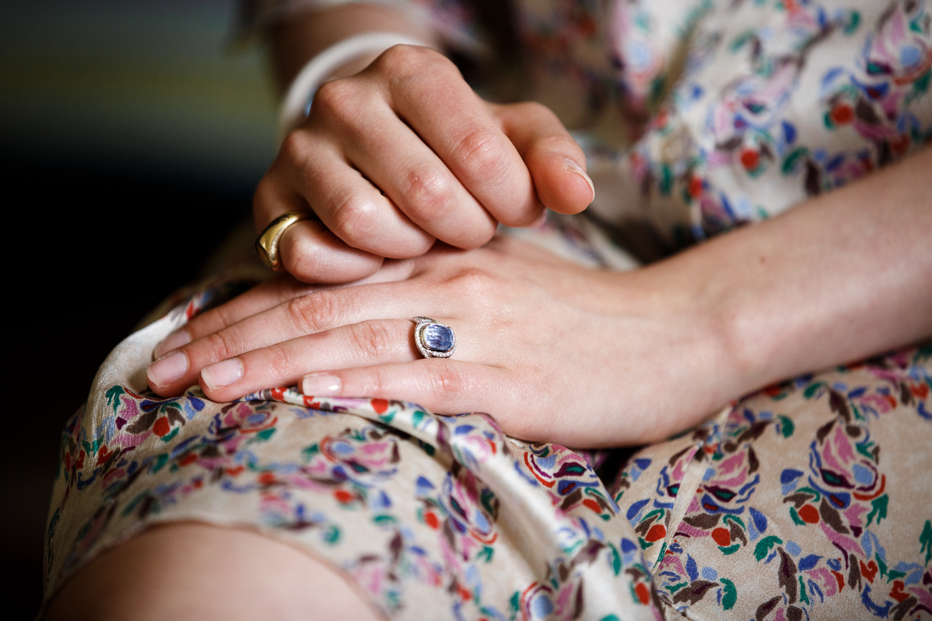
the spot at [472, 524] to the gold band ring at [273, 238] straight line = 10.8 cm
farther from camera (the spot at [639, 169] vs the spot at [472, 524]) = the spot at [639, 169]
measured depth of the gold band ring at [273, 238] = 22.9 cm
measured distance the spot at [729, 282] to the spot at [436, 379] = 12.4 cm
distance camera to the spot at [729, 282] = 26.5 cm
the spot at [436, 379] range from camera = 20.4 cm
